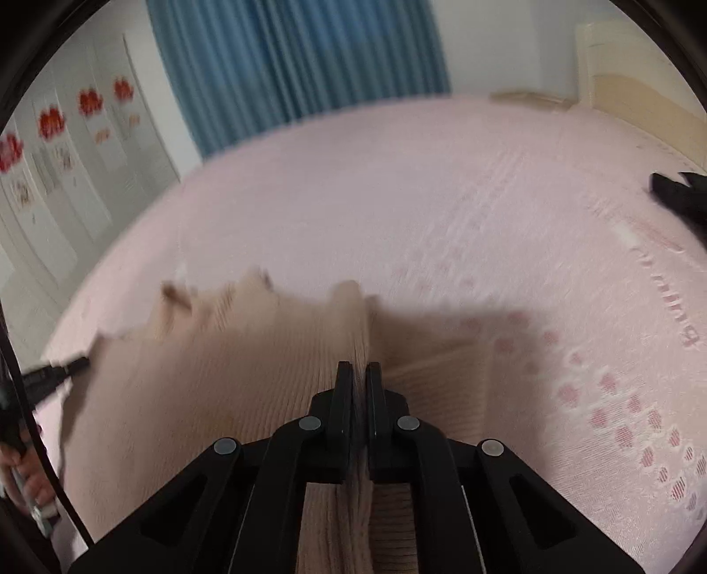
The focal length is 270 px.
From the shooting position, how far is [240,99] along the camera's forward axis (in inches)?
55.11

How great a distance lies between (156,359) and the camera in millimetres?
208

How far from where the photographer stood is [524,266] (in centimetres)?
18.6

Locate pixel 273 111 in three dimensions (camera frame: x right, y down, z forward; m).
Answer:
(-0.604, -1.314, 1.504)

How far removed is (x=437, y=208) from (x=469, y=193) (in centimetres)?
5.2

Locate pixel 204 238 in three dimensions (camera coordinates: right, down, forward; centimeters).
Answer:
(-23.5, -9.2, 35.8)

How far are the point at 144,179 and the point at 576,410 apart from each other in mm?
2452

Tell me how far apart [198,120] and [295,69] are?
2.786 ft

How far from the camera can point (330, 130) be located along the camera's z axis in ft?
2.29

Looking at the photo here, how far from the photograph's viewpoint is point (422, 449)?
0.07 m

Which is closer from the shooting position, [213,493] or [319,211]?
[213,493]

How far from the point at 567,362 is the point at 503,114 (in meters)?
0.79

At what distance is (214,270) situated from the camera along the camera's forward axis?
282mm

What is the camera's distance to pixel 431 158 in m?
0.37

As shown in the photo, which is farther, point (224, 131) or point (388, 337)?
point (224, 131)

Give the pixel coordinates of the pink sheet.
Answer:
(441, 198)

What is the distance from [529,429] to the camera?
0.11 m

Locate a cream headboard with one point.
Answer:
(640, 75)
